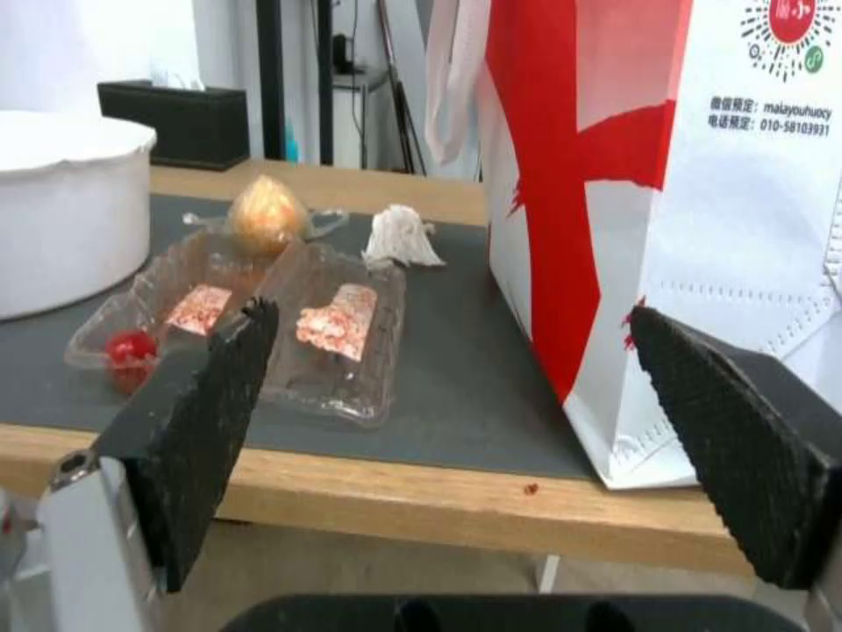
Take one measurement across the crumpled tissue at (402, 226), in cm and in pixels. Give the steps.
Actual size ≈ 7.5 cm
Edge pixels: (402, 204), (403, 264)
Size in the image = √((403 - 402)² + (264 - 204)²) = 60 px
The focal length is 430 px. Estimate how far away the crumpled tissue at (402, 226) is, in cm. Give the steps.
Depth = focal length · actual size / size in the image = 430 · 7.5 / 60 = 53.8 cm
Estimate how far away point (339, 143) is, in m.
1.926
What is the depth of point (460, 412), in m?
0.313
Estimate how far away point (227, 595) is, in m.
1.081
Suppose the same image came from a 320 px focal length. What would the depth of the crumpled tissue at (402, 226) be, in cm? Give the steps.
Depth = focal length · actual size / size in the image = 320 · 7.5 / 60 = 40.0 cm
